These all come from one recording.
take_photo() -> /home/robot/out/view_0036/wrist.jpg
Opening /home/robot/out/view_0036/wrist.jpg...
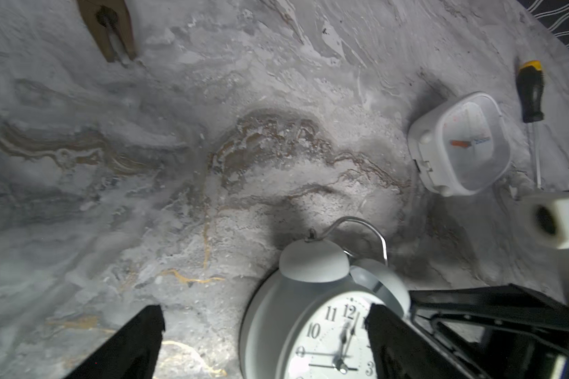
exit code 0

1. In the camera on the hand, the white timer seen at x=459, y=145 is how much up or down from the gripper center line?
Up: 19 millimetres
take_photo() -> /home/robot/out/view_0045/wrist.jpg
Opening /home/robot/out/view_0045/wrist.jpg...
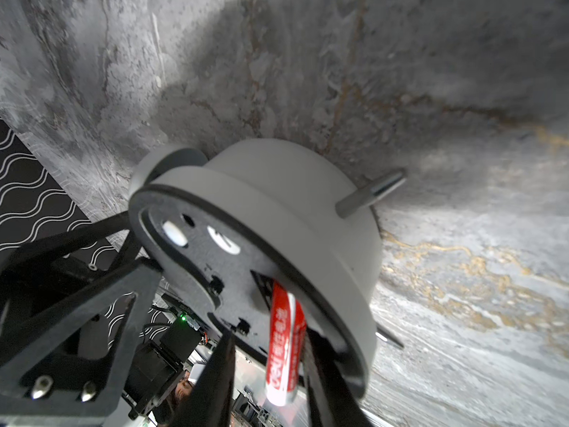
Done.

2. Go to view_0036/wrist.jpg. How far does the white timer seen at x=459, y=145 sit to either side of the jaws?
Right: 202 millimetres
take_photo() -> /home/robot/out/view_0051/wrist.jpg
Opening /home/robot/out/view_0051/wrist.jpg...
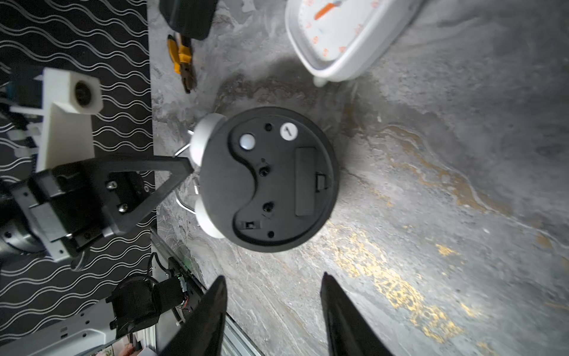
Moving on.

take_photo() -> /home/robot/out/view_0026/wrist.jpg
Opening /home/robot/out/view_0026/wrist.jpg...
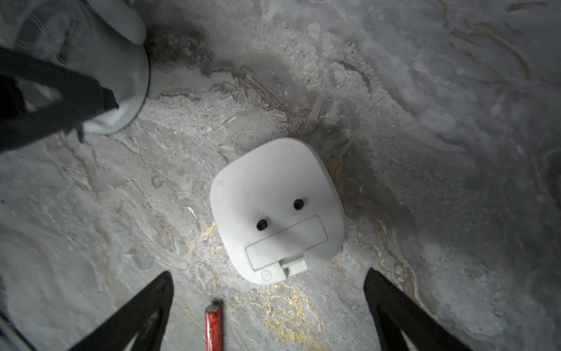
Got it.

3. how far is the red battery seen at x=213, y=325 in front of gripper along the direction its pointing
36 millimetres
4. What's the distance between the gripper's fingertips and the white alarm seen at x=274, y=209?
50 millimetres
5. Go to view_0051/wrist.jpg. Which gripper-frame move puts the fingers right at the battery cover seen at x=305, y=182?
Right: 22 millimetres; up: 14 millimetres; forward: 72 millimetres
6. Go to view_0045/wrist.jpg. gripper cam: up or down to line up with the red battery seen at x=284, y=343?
Up
